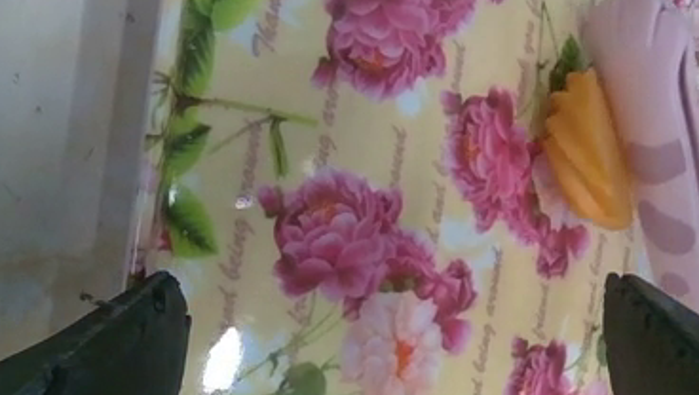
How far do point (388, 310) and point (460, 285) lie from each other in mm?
23

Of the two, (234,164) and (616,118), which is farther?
(616,118)

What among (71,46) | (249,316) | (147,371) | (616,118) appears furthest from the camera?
(616,118)

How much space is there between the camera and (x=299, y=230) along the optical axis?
17.6 centimetres

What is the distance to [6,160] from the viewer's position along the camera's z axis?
0.14 m

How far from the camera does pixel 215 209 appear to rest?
16.5 cm

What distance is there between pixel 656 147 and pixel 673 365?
0.367ft

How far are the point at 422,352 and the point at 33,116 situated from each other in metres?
0.10

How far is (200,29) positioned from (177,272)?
0.05 meters

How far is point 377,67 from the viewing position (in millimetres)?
185

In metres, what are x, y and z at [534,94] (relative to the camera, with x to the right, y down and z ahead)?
(0.049, -0.027, 0.215)

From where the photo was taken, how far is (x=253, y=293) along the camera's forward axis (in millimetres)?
171

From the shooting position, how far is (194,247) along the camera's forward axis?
0.535ft

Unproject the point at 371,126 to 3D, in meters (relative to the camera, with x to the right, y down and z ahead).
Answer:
(0.005, -0.016, 0.185)

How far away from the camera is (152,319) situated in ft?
0.43

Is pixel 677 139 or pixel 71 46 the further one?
pixel 677 139

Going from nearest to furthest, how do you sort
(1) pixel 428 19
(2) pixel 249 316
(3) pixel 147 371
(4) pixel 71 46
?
(3) pixel 147 371 < (4) pixel 71 46 < (2) pixel 249 316 < (1) pixel 428 19

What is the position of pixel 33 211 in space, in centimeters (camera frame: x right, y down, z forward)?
(-5.6, 0.2, 14.8)

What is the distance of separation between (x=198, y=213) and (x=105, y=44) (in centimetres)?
3.6

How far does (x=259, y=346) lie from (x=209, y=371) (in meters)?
0.01

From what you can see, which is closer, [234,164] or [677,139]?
[234,164]

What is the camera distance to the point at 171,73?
14.7 cm

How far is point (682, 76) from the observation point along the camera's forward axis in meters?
0.21
